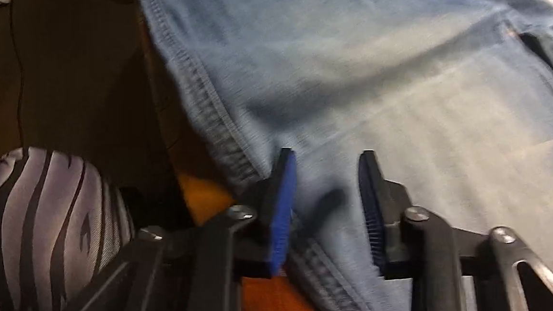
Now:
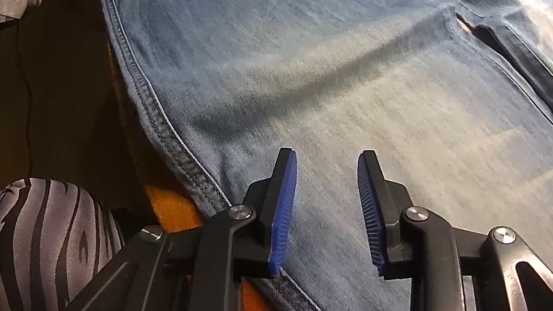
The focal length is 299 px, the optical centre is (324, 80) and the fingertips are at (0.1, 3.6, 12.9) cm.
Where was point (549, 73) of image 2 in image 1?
out of view
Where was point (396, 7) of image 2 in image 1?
[451, 5]
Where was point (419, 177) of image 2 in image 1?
[474, 180]
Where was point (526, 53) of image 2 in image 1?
out of view
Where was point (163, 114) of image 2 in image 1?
[212, 94]
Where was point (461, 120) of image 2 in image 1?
[511, 125]
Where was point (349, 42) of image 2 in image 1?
[413, 34]
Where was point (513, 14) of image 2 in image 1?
out of view
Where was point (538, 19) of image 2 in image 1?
out of view
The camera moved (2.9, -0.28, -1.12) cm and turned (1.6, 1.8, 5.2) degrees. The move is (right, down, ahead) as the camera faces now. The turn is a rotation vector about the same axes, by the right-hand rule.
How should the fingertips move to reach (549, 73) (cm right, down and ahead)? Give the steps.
In image 1: out of view, so can't triangulate
Depth by eye ≈ 19.1 cm
Right of the camera ≈ 18.2 cm
Down from the camera ≈ -0.6 cm
From the fingertips = (right, down, depth) - fingertips = (18.2, -0.6, 19.1) - (0.1, 3.6, 12.9) = (18.1, -4.2, 6.2) cm
Is that point where the fingertips would close? no
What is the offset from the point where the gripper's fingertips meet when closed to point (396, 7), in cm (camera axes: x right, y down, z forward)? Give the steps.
In image 1: (451, 5)
Lens distortion: too large to triangulate
Depth by eye ≈ 22.4 cm
Right of the camera ≈ 5.6 cm
Down from the camera ≈ -5.7 cm
From the fingertips = (right, down, depth) - fingertips = (5.6, -5.7, 22.4) - (0.1, 3.6, 12.9) = (5.5, -9.3, 9.5) cm
Is that point where the fingertips would close? no
